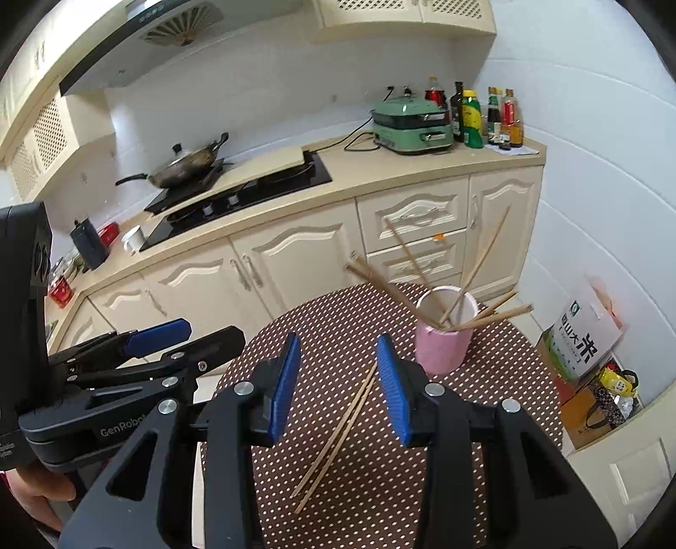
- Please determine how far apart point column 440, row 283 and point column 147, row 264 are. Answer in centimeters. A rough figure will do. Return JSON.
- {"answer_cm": 114}
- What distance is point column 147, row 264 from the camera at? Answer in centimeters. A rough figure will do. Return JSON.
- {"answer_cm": 73}
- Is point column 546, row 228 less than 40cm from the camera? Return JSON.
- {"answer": false}
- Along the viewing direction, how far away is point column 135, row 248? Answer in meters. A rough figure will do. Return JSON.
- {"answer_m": 0.77}
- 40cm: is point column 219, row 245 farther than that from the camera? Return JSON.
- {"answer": true}
